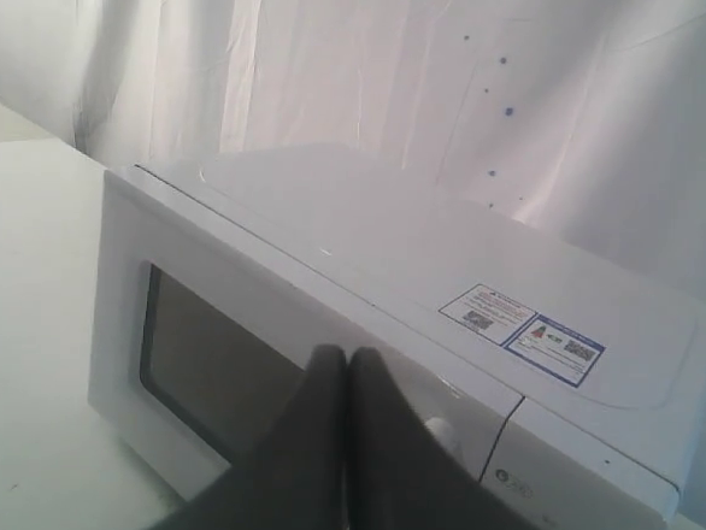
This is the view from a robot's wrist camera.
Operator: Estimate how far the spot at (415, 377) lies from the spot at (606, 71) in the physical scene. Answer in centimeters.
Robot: approximately 44.9 cm
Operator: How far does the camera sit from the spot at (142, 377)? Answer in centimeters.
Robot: approximately 51.4 cm
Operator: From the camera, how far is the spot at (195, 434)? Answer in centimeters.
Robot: approximately 48.8 cm
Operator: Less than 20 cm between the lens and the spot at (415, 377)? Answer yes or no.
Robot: no
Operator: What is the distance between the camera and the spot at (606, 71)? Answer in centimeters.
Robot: approximately 61.0 cm
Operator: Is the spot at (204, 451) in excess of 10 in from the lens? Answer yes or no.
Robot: yes
